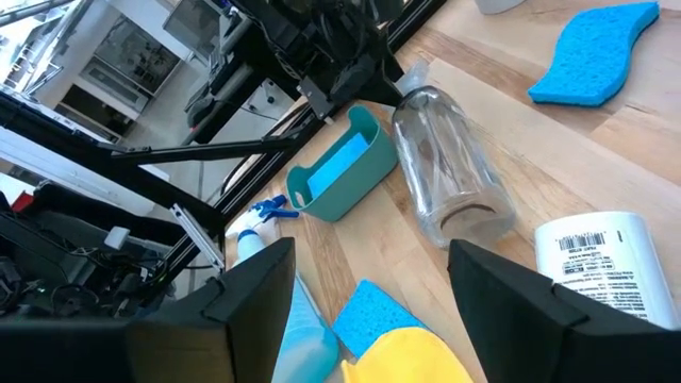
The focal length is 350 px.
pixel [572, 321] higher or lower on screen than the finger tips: lower
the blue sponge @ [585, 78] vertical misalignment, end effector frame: up: 4 centimeters
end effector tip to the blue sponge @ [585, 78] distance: 32 centimeters
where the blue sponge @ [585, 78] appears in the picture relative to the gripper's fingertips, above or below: above
